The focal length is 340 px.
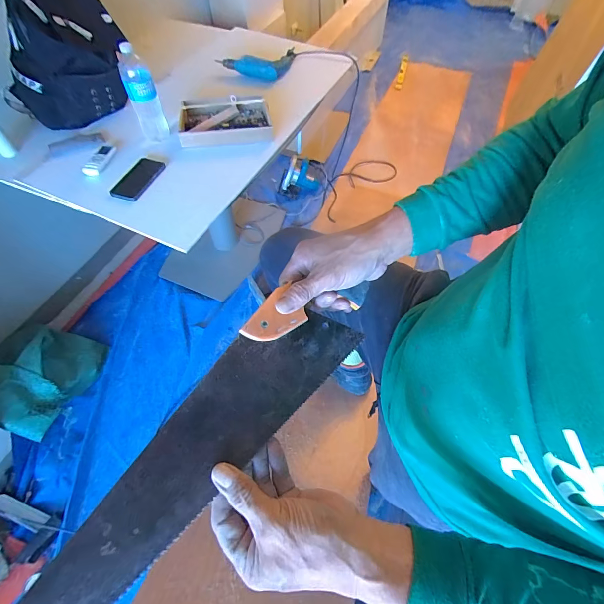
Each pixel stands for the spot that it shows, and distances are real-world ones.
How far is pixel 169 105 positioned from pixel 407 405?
4.793 ft

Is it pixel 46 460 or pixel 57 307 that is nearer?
pixel 46 460

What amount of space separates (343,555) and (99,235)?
1752 mm

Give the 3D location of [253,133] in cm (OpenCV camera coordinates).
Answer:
(-14.9, -52.4, 104.4)

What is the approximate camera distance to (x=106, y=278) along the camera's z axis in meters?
1.721

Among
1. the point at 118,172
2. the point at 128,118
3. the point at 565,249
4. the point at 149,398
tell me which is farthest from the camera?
the point at 149,398

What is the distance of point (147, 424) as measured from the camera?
1.330 meters

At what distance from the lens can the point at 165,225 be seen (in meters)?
0.884

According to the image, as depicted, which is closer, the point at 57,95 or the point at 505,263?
the point at 505,263

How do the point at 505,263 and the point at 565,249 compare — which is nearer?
the point at 565,249

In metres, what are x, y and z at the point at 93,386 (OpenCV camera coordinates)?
(-0.845, 0.343, 1.358)

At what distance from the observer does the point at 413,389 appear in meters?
0.389

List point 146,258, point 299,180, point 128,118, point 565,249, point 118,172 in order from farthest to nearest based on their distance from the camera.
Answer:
point 299,180 → point 146,258 → point 128,118 → point 118,172 → point 565,249

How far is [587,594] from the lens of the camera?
245 mm

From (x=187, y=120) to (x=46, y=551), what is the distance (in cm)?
144.3

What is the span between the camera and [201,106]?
109.6 cm

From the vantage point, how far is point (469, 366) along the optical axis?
0.948ft

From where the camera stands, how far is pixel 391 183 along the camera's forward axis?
217.9 centimetres

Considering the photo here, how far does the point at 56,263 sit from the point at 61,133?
0.714m

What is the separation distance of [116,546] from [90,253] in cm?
166.0

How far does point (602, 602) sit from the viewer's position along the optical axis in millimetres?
240

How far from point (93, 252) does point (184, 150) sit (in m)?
0.911

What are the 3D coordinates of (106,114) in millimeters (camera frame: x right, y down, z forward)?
(-637, -612, 1094)
